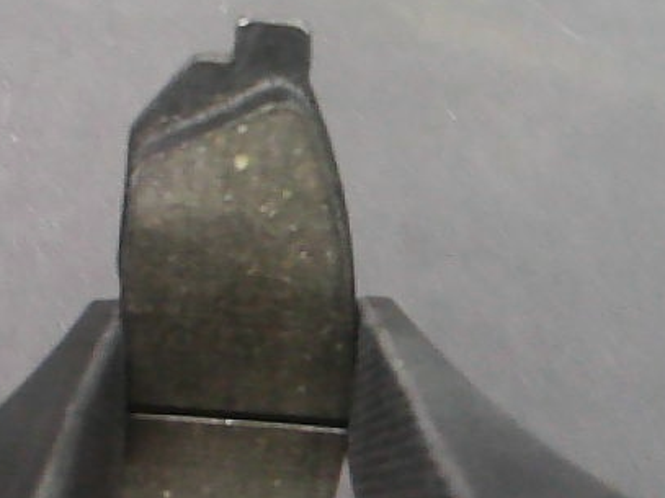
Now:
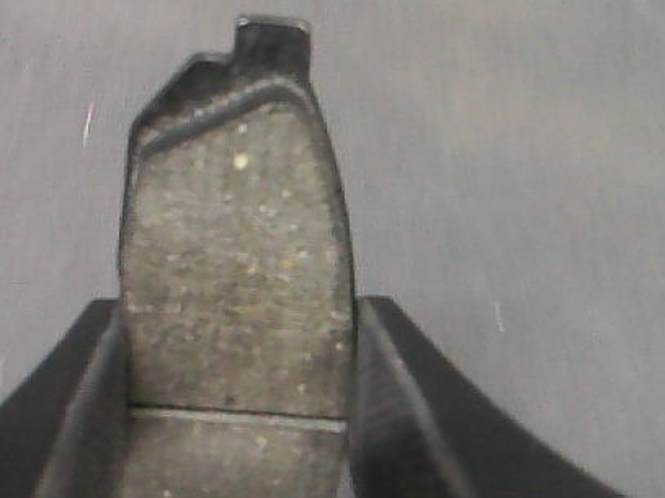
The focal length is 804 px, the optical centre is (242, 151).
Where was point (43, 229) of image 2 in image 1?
[204, 19]
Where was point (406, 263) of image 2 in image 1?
[405, 58]
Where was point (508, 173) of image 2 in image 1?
[460, 27]
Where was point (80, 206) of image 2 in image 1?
[226, 12]
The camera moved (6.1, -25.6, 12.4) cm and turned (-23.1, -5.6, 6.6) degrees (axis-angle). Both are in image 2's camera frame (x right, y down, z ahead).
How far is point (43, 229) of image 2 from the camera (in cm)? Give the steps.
In image 1: (204, 19)
Lens distortion: small
Corrected for the turn = (204, 19) rotated by (23.1, 5.6, -6.6) degrees = (245, -357)
Shift in y = -357 - 229 = -586 px
Pixels from centre = -357 - 151 = -508 px
Depth = (focal length * move down - pixels from centre * move ahead) / shift = (804 * (-25.6) - (-508) * 12.4) / (-586) = (-20582.4 - (-6299.2)) / (-586) = -14283.2 / (-586) = 24.4 cm
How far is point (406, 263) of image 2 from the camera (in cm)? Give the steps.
In image 1: (405, 58)
Lens distortion: small
Corrected for the turn = (405, 58) rotated by (23.1, 5.6, -6.6) degrees = (486, -343)
Shift in y = -343 - 263 = -606 px
Pixels from centre = -343 - 151 = -494 px
Depth = (focal length * move down - pixels from centre * move ahead) / shift = (804 * (-25.6) - (-494) * 12.4) / (-606) = (-20582.4 - (-6125.6)) / (-606) = -14456.8 / (-606) = 23.9 cm
